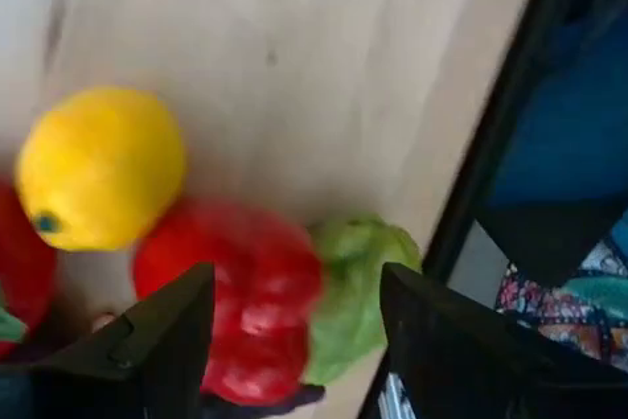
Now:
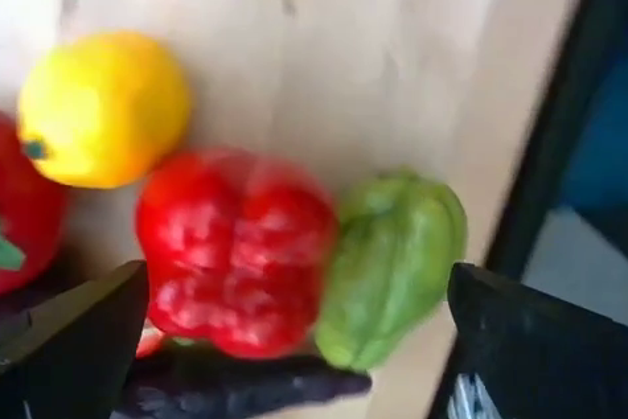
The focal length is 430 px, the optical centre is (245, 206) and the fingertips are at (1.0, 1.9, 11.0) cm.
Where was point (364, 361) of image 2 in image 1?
[324, 379]
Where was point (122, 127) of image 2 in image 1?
[129, 195]
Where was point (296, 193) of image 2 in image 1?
[293, 253]
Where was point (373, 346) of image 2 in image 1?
[335, 368]
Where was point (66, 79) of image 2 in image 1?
[73, 148]
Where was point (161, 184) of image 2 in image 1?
[166, 247]
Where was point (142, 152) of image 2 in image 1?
[147, 217]
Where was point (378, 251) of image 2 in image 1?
[352, 293]
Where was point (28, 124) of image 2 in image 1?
[33, 196]
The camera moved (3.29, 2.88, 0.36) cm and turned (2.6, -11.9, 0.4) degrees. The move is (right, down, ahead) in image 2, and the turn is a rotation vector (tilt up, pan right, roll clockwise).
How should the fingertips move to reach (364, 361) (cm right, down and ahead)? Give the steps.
Match in image 1: (324, 379)
Lens distortion: small
With the camera's turn undone = (324, 379) rotated by (-2.6, 11.9, -0.4) degrees = (426, 413)
Disparity in x = 426 − 364 = 62 px
Pixels from centre = 426 − 245 = 181 px
Depth = (focal length × move right − pixels from centre × move ahead) / disparity = (430 × 3.29 − 181 × 0.36) / 62 = (1414.7 − 65.16) / 62 = 1349.54 / 62 = 21.8 cm
Right of the camera = (x − centre x) × depth / focal length = (364 − 245) × 21.8 / 430 = 6.0 cm
Down from the camera = (y − centre y) × depth / focal length = (361 − 206) × 21.8 / 430 = 7.9 cm
Offset = (right, down, depth) − fingertips = (6.0, 7.9, 21.8) − (1.0, 1.9, 11.0) = (5.0, 6.0, 10.8) cm
If I closed now, would that point be between the fingertips? no
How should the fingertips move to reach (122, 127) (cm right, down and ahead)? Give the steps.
Match in image 1: (129, 195)
Lens distortion: small
With the camera's turn undone = (129, 195) rotated by (-2.6, 11.9, -0.4) degrees = (221, 215)
Disparity in x = 221 − 122 = 99 px
Pixels from centre = 221 − 245 = -24 px
Depth = (focal length × move right − pixels from centre × move ahead) / disparity = (430 × 3.29 − (-24) × 0.36) / 99 = (1414.7 − (-8.64)) / 99 = 1423.34 / 99 = 14.4 cm
Right of the camera = (x − centre x) × depth / focal length = (122 − 245) × 14.4 / 430 = -4.1 cm
Down from the camera = (y − centre y) × depth / focal length = (127 − 206) × 14.4 / 430 = -2.6 cm
Offset = (right, down, depth) − fingertips = (-4.1, -2.6, 14.4) − (1.0, 1.9, 11.0) = (-5.1, -4.5, 3.4) cm
If I closed now, would that point be between the fingertips? no
